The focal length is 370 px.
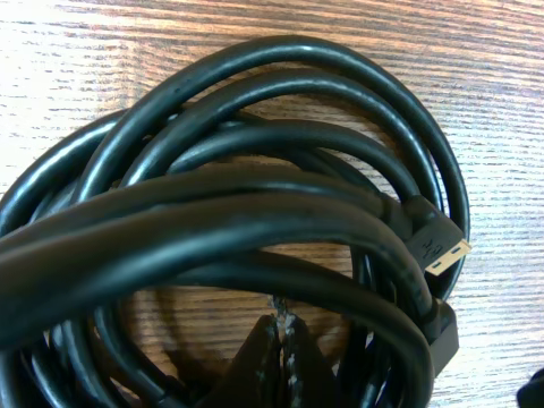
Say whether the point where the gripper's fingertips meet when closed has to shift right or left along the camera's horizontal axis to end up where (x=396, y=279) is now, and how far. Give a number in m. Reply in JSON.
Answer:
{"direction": "right", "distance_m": 0.024}

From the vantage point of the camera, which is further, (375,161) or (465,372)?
(465,372)

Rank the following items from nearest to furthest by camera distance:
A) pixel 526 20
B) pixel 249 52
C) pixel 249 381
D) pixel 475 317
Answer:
1. pixel 249 381
2. pixel 249 52
3. pixel 526 20
4. pixel 475 317

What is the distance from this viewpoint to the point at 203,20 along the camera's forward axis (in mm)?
88

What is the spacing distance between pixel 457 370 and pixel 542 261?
5.1 cm

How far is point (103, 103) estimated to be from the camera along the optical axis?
8.8 cm

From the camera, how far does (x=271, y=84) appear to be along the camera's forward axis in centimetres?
8.5

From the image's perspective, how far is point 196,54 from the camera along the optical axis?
9.0 cm

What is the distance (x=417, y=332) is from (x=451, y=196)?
0.046 meters

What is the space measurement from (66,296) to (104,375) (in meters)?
0.062

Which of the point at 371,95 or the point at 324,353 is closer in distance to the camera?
the point at 371,95

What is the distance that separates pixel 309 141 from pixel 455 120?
0.052m

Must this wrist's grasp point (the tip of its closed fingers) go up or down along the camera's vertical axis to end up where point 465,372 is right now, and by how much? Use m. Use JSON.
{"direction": "down", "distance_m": 0.029}

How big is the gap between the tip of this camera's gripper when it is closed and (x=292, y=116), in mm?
58

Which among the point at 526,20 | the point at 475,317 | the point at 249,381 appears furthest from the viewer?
the point at 475,317

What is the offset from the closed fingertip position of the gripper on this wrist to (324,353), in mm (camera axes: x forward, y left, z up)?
(22, -14, -14)

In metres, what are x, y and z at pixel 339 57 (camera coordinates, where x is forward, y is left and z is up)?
(0.089, -0.017, 0.036)

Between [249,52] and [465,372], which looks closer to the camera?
[249,52]

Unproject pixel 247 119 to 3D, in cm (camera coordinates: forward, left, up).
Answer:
(8.6, 0.6, 2.0)

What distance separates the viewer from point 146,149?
7.7 cm

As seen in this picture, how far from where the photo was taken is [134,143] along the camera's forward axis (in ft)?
0.258

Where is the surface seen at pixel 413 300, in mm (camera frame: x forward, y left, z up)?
(82, -32, -22)

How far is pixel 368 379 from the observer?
0.347ft

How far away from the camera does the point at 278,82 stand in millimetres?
85

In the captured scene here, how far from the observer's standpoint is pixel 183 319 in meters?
0.104

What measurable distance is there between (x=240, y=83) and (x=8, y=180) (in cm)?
5.9

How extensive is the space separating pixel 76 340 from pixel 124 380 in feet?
0.059
